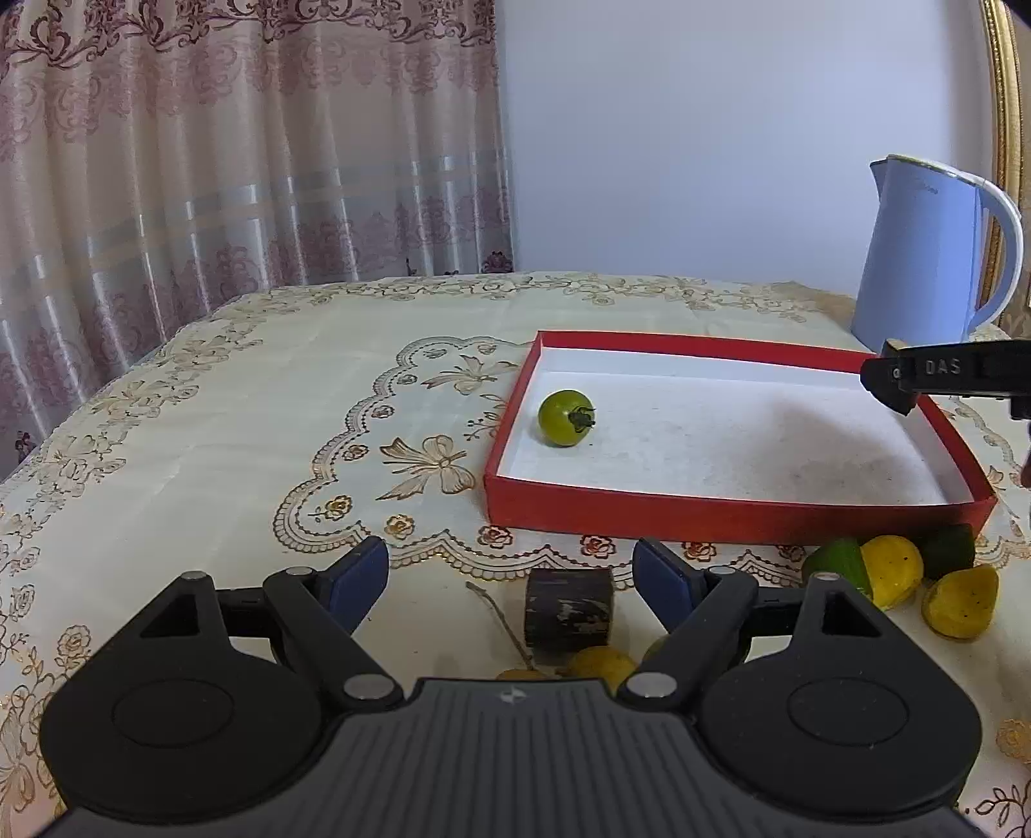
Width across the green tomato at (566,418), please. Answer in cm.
3.4
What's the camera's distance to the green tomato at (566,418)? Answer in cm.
28.4
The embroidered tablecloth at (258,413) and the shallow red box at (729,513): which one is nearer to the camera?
shallow red box
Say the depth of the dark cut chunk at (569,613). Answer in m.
0.170
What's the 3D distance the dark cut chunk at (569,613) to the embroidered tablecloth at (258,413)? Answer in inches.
12.3
